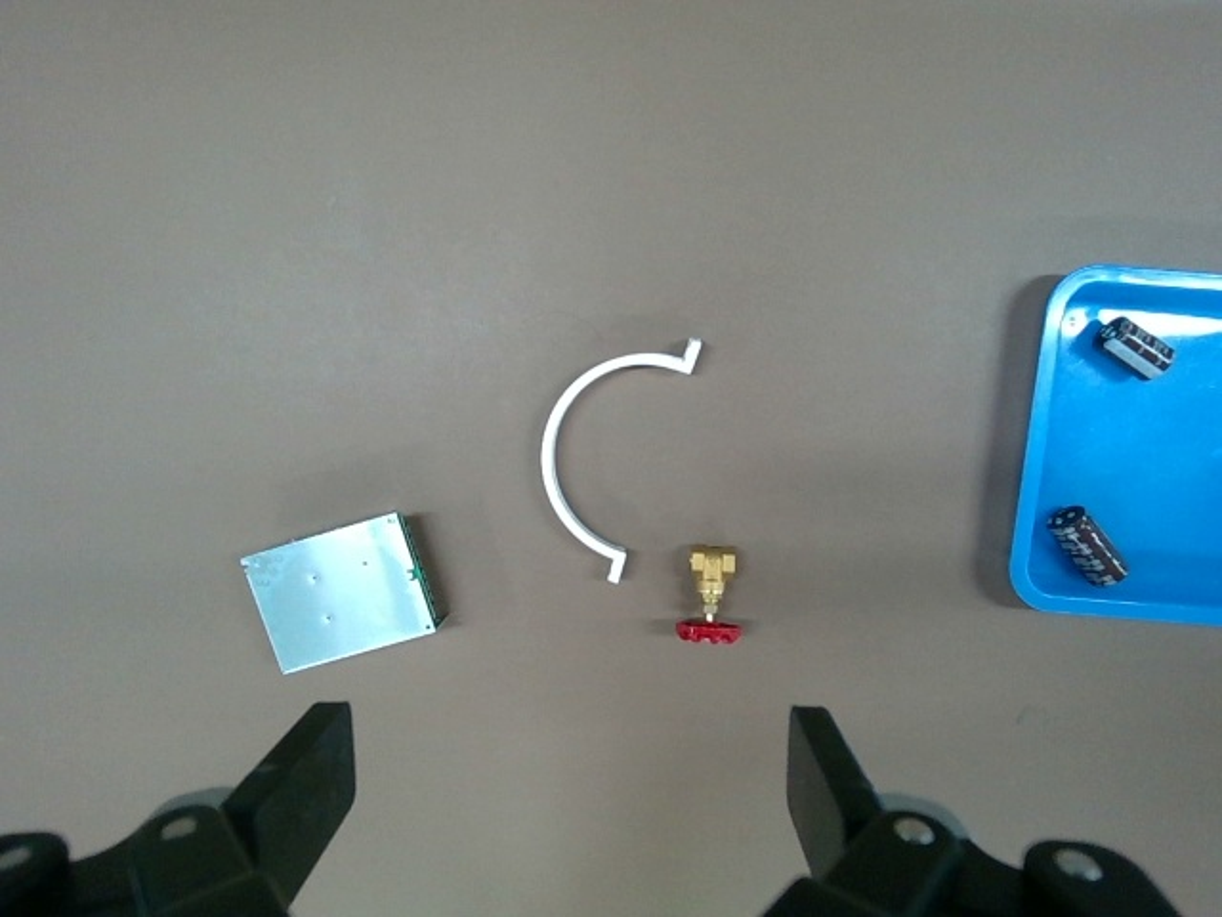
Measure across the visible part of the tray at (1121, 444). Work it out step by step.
Actual size ≈ 26.4 cm
Edges: (1116, 266), (1116, 616)
Apparent size = 616 - 266 = 350 px
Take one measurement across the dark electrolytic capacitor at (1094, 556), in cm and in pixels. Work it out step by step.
Actual size ≈ 6.9 cm
Edges: (1059, 511), (1116, 583)
Apparent size = sqrt((1116 - 1059)^2 + (583 - 511)^2) = 92 px
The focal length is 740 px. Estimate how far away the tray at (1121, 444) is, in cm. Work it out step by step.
Depth = focal length * actual size / apparent size = 740 * 26.4 / 350 = 55.8 cm
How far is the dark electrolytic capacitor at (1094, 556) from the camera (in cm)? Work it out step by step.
Depth = focal length * actual size / apparent size = 740 * 6.9 / 92 = 55.5 cm
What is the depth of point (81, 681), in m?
0.622
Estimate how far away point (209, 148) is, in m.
0.570
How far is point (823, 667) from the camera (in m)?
0.609
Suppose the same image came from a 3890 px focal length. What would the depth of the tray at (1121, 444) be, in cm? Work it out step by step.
Depth = focal length * actual size / apparent size = 3890 * 26.4 / 350 = 293.4 cm
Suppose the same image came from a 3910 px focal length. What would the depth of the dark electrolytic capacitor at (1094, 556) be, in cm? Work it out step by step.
Depth = focal length * actual size / apparent size = 3910 * 6.9 / 92 = 293.2 cm
